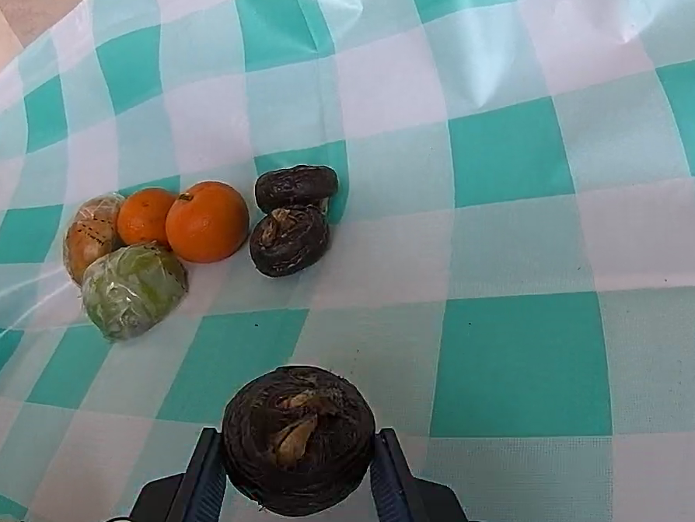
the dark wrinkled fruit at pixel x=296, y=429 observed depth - 111 mm
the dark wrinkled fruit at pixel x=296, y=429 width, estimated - 37 mm
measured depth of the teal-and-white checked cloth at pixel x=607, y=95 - 171 mm
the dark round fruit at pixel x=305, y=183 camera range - 223 mm
